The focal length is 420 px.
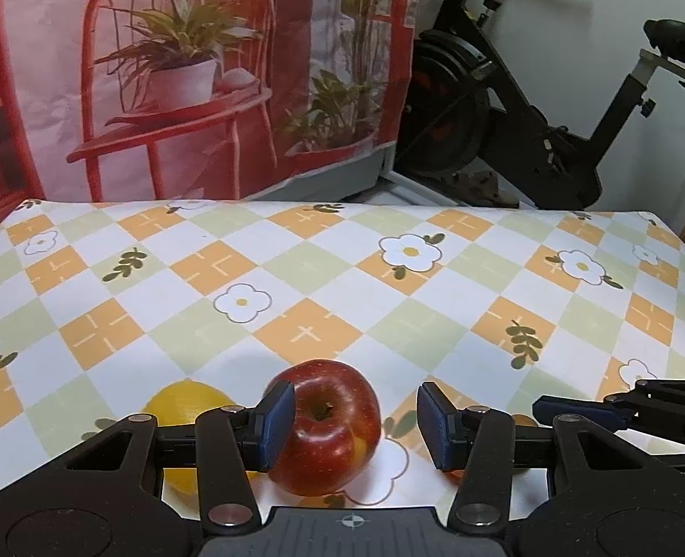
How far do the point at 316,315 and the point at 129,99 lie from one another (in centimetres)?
59.9

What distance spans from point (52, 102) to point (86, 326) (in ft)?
1.598

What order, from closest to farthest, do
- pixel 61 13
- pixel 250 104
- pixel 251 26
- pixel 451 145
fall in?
pixel 61 13, pixel 251 26, pixel 250 104, pixel 451 145

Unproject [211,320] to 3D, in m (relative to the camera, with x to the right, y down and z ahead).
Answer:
(-0.095, 0.030, 0.297)

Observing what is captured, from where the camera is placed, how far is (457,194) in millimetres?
1380

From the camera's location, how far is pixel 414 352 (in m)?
0.288

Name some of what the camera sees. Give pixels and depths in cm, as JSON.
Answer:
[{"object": "yellow lemon", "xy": [182, 406], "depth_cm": 18.4}, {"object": "tablecloth", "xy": [419, 304], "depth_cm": 32.5}, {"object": "red apple", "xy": [328, 434], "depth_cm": 17.9}, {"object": "exercise bike", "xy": [531, 107], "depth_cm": 90.4}, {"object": "printed backdrop", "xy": [165, 51], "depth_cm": 63.2}]

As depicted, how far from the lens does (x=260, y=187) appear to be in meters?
0.992

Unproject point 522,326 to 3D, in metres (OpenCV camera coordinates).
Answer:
(0.142, 0.038, 0.311)

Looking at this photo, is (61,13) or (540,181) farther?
(540,181)

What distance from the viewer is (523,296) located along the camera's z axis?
0.339 m

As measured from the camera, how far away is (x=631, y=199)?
45.72 inches

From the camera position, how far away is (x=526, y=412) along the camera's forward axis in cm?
25.1

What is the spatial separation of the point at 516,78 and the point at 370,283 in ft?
4.237

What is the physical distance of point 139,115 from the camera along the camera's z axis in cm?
66.7

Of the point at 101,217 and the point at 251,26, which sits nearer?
the point at 101,217

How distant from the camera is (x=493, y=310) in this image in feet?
1.067

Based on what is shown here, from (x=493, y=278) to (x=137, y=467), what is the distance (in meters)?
0.337
